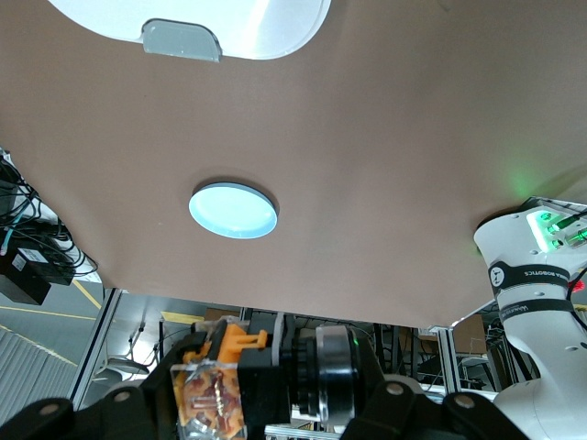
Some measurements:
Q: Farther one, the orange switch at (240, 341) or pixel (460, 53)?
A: pixel (460, 53)
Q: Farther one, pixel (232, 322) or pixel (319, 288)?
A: pixel (319, 288)
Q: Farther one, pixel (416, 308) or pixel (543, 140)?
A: pixel (416, 308)
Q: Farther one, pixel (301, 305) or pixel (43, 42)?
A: pixel (301, 305)
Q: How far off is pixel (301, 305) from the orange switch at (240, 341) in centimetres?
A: 111.3
